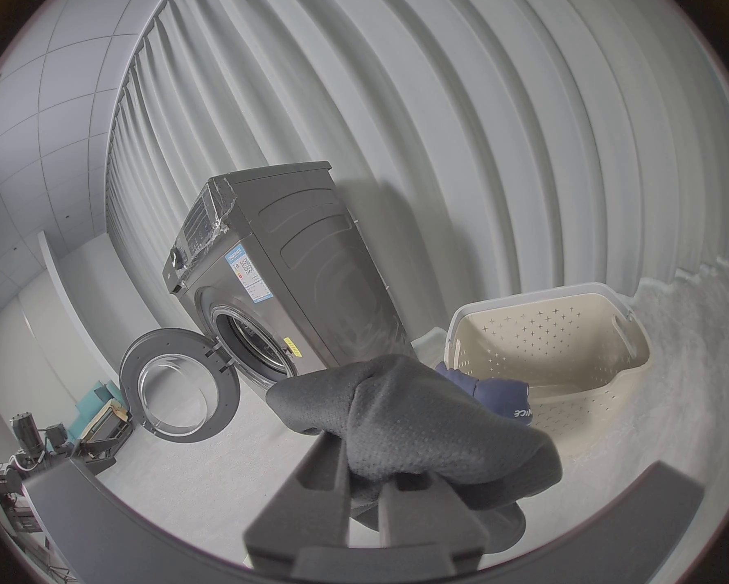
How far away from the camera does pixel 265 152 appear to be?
0.771m

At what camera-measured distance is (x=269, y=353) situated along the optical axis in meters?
0.763

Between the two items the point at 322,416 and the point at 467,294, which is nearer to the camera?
the point at 322,416

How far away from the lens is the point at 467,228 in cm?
71.6

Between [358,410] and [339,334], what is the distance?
1.364 feet

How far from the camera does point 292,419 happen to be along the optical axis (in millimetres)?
86

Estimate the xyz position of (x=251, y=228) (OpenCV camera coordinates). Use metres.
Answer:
(-0.198, -0.114, 0.341)

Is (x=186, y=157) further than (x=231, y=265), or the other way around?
(x=186, y=157)

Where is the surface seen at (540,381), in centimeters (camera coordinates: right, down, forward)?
(53.2, 26.6, 49.9)

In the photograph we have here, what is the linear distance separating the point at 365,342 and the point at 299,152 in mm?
777

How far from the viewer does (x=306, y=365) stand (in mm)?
453

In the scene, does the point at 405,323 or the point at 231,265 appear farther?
the point at 405,323

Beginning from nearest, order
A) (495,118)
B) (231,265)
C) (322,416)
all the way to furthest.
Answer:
(322,416), (231,265), (495,118)

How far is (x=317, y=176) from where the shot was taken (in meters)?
0.534

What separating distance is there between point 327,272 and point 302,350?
185 millimetres

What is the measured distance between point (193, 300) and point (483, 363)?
88.2 centimetres

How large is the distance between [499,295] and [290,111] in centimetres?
110.0

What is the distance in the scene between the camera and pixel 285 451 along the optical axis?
724 mm

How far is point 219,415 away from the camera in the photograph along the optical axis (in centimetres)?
63.2

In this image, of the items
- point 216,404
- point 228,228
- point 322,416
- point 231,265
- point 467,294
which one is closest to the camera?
point 322,416

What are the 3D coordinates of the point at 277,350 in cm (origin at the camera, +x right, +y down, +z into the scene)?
(-21.2, 14.2, 48.4)

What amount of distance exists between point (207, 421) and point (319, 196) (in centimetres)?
86.0

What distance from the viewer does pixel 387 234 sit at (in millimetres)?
808
